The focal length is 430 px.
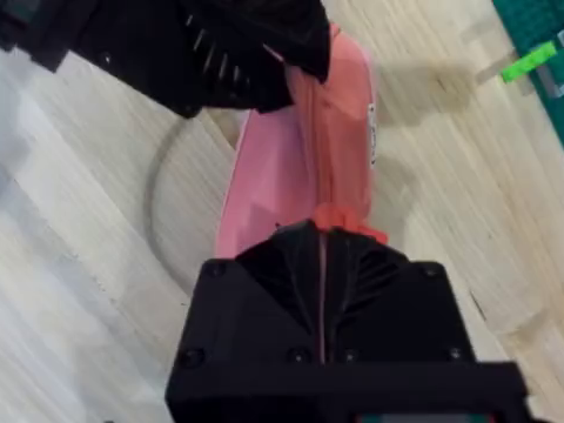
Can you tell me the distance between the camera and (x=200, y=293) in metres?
0.16

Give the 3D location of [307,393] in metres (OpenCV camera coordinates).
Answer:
(0.006, 0.044, 0.104)

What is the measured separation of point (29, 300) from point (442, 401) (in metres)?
0.32

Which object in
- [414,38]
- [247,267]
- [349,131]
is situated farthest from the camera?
[414,38]

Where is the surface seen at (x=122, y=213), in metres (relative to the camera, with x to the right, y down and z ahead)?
(-0.112, 0.001, 0.315)

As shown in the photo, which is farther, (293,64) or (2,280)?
(2,280)

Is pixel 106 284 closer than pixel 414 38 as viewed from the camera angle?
No

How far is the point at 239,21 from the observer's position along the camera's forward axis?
175 millimetres

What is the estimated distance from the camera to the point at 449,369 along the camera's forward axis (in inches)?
4.00

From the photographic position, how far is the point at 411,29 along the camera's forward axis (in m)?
0.28

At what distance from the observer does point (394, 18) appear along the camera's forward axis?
0.28 meters

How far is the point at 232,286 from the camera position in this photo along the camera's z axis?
16.1 centimetres

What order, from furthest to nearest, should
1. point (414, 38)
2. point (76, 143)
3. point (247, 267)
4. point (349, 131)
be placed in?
point (76, 143) → point (414, 38) → point (349, 131) → point (247, 267)

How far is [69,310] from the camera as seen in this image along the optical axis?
0.33m

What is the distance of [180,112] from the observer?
0.19m

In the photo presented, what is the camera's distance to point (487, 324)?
33.0 cm

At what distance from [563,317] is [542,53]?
0.709 feet

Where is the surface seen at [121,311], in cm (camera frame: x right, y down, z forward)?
(-11.9, 7.5, 33.3)

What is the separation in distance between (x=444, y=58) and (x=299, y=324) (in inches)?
8.91

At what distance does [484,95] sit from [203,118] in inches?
7.68

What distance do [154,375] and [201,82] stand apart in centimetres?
25.2

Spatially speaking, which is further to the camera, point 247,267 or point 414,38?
point 414,38
